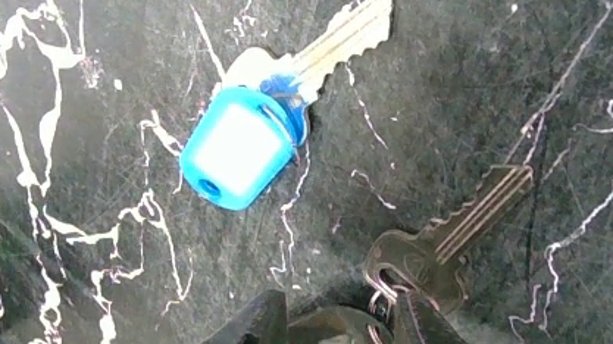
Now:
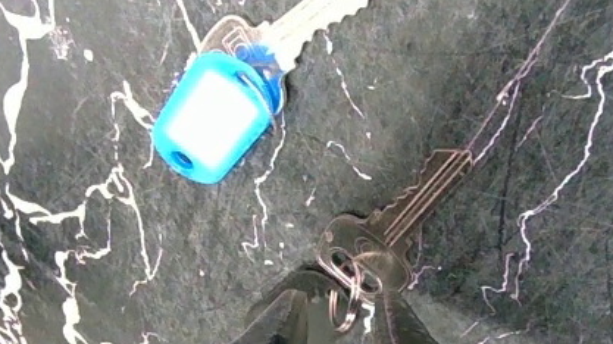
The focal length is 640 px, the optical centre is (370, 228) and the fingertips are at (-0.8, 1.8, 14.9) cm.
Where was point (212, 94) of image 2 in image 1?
[236, 125]
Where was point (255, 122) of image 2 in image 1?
[278, 153]
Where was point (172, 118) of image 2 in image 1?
[198, 148]
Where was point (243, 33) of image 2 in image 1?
[266, 64]
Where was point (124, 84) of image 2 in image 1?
[152, 112]
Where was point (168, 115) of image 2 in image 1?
[194, 145]
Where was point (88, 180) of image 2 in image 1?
[121, 203]
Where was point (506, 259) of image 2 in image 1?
[533, 290]
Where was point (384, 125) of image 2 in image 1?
[407, 156]
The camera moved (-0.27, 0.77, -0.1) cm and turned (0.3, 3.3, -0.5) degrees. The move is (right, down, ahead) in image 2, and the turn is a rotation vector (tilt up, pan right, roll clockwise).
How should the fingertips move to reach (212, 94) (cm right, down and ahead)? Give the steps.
Same point in image 1: (236, 125)
Lens distortion: small
Without the rotation = (236, 125) rotated by (-0.3, -3.3, 0.5) degrees = (198, 126)
Shift in y = 126 - 94 = 32 px
Pixels from centre = 126 - 228 = -102 px
Depth = (focal length · move down - pixels from centre · move ahead) / shift = (640 · 0.77 - (-102) · (-0.1)) / 32 = (492.8 - 10.2) / 32 = 482.6 / 32 = 15.1 cm
Right of the camera = (x - centre x) · depth / focal length = (212 - 370) · 15.1 / 640 = -3.7 cm
Down from the camera = (y - centre y) · depth / focal length = (94 - 228) · 15.1 / 640 = -3.2 cm
From the fingertips = (right, down, depth) - fingertips = (-3.7, -3.2, 15.1) - (-0.8, 1.8, 14.9) = (-2.9, -5.0, 0.2) cm
Between the fingers? no
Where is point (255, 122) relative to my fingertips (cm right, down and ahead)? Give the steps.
Same point in image 1: (278, 153)
Lens distortion: small
Without the rotation = (278, 153) rotated by (-0.3, -3.3, 0.5) degrees = (241, 155)
Shift in y = 155 - 122 = 33 px
Pixels from centre = 155 - 228 = -73 px
Depth = (focal length · move down - pixels from centre · move ahead) / shift = (640 · 0.77 - (-73) · (-0.1)) / 33 = (492.8 - 7.3) / 33 = 485.5 / 33 = 14.7 cm
Right of the camera = (x - centre x) · depth / focal length = (255 - 370) · 14.7 / 640 = -2.6 cm
Down from the camera = (y - centre y) · depth / focal length = (122 - 228) · 14.7 / 640 = -2.4 cm
From the fingertips = (right, down, depth) - fingertips = (-2.6, -2.4, 14.7) - (-0.8, 1.8, 14.9) = (-1.8, -4.2, -0.2) cm
Between the fingers? no
